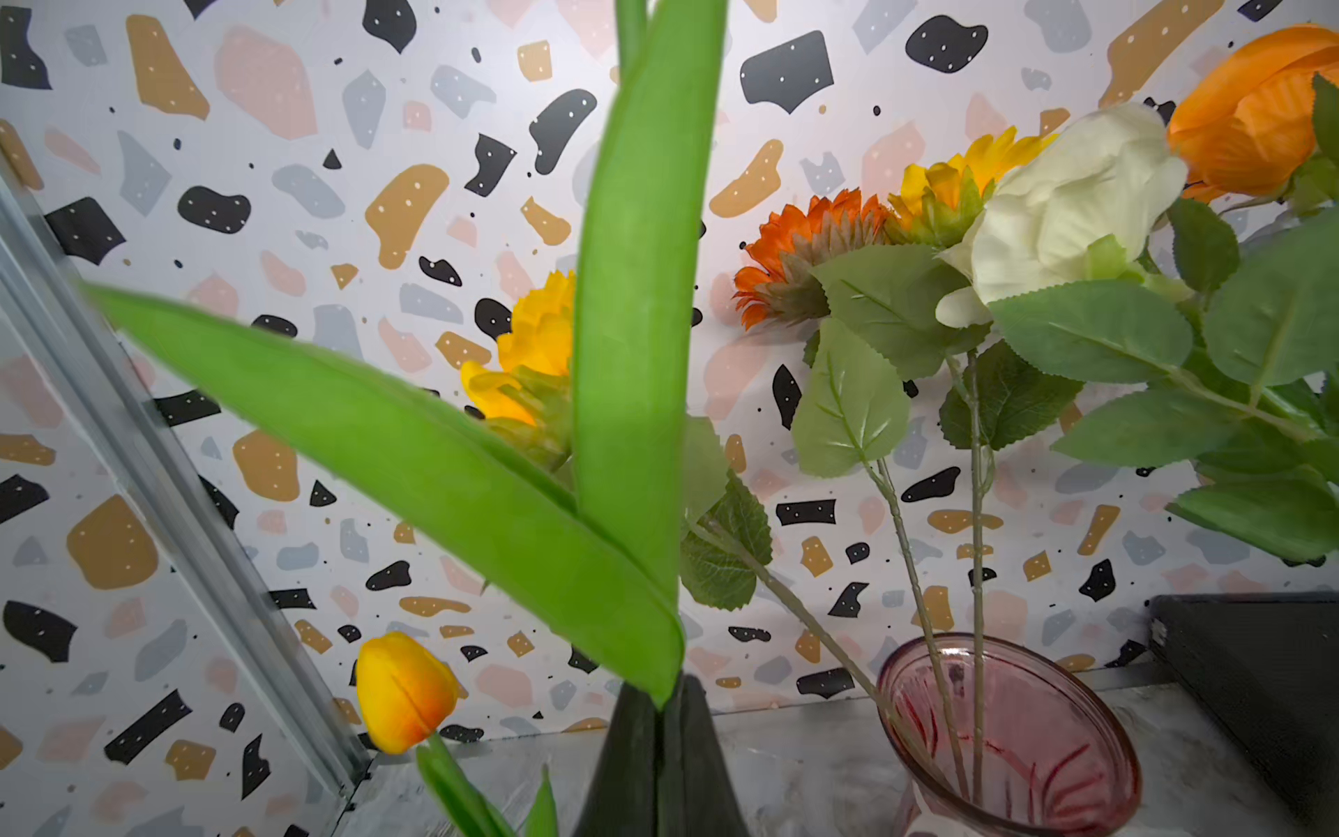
Could you tell me how long the yellow-orange tulip at (406, 681) is in the real world? (in cm) No need to be exact. Just the number. -> 4
